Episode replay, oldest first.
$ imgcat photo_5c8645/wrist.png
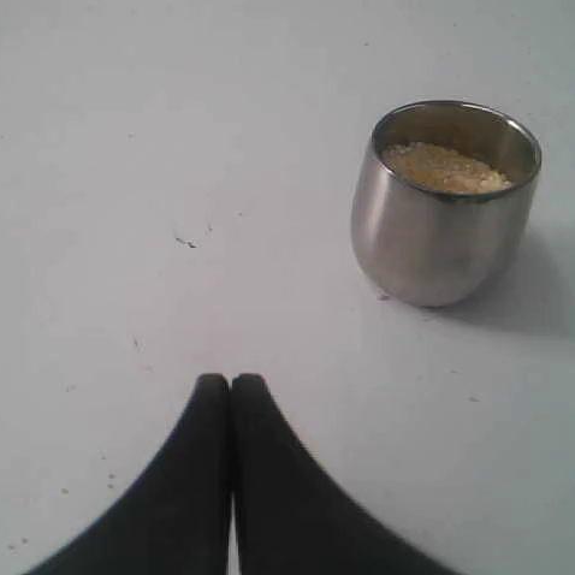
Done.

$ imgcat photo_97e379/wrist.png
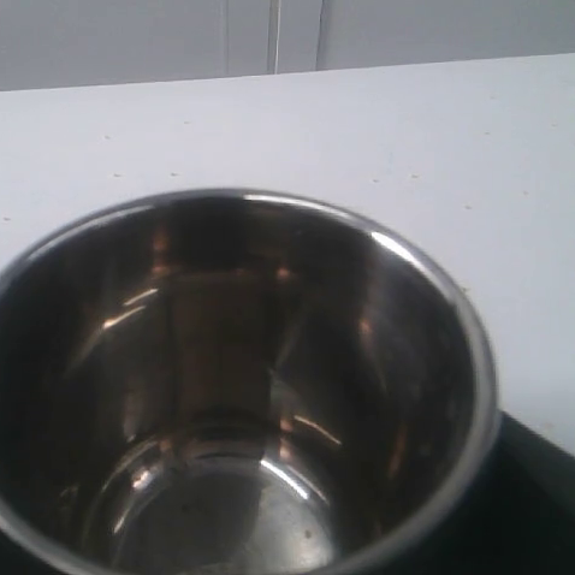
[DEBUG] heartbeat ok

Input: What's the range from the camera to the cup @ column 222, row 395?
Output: 12.9 centimetres.
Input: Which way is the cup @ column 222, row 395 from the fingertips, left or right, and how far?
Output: 0.1 centimetres to the left.
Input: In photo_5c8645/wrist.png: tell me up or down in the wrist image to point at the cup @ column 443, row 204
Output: Up.
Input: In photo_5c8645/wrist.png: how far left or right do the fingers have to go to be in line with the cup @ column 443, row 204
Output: 8.1 centimetres to the right.
